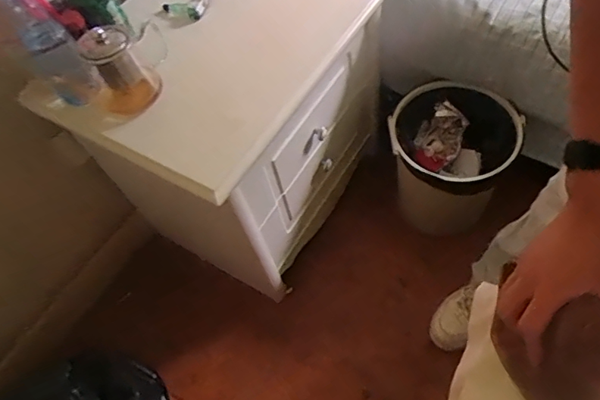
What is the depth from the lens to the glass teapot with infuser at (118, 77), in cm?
70.1
